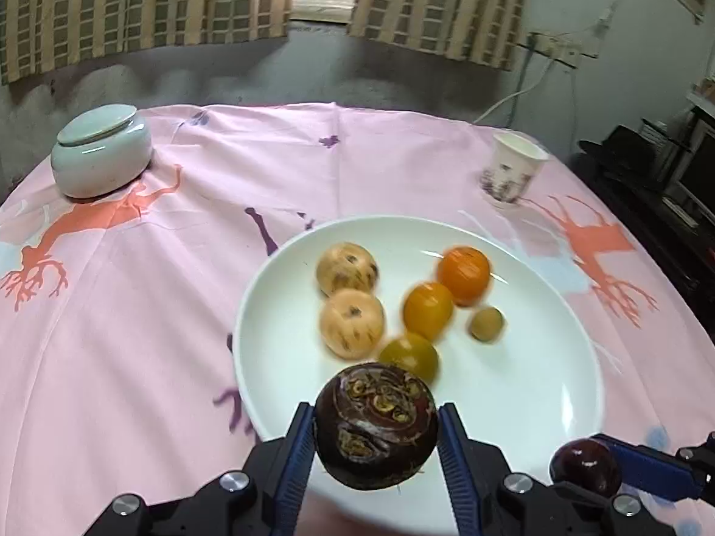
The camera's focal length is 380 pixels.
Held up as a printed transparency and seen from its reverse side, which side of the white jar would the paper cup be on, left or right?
Left.

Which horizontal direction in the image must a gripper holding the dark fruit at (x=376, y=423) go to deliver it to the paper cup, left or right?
Right.

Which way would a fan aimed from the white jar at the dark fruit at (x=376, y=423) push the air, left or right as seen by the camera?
Right.

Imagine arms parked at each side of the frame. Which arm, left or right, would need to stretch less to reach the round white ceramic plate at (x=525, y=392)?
Right.

